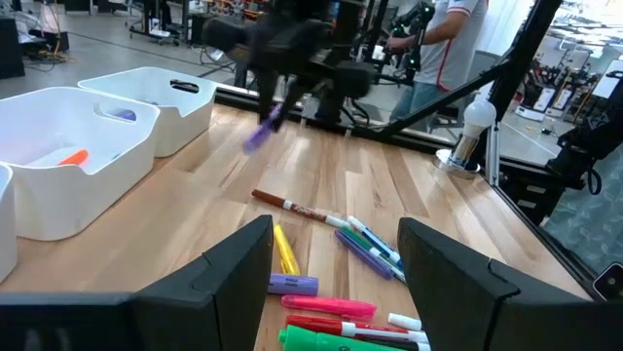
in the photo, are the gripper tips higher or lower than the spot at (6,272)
higher
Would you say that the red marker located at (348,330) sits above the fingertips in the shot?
no
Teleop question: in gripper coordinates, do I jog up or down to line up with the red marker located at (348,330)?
down
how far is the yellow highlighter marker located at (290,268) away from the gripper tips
221 mm
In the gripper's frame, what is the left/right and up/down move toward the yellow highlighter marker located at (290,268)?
34 mm left, 137 mm down
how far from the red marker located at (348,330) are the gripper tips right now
189 mm
